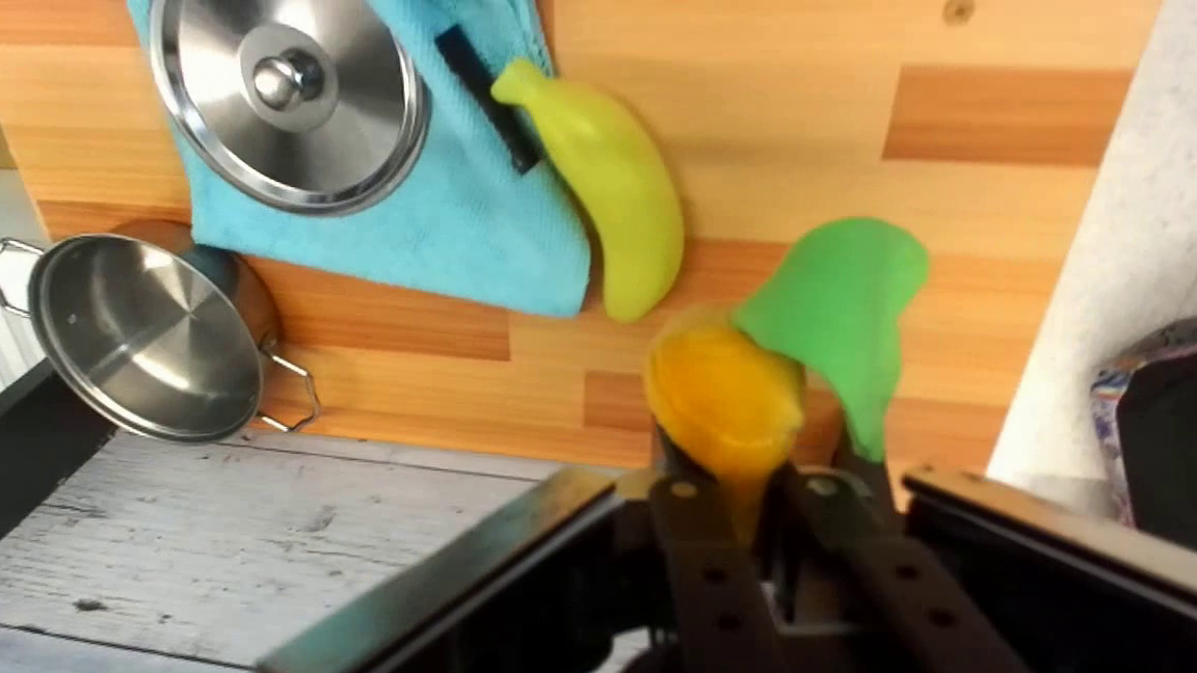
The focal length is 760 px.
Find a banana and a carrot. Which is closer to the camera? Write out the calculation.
Banana: pixel (630, 196), depth ≈ 24.5 cm
Carrot: pixel (726, 389), depth ≈ 13.7 cm
Depths: 13.7 < 24.5
Closer to the camera: carrot
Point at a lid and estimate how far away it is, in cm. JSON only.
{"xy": [278, 144], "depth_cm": 26.9}
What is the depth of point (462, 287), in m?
0.280
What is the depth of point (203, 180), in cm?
28.1
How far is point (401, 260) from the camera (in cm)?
28.0
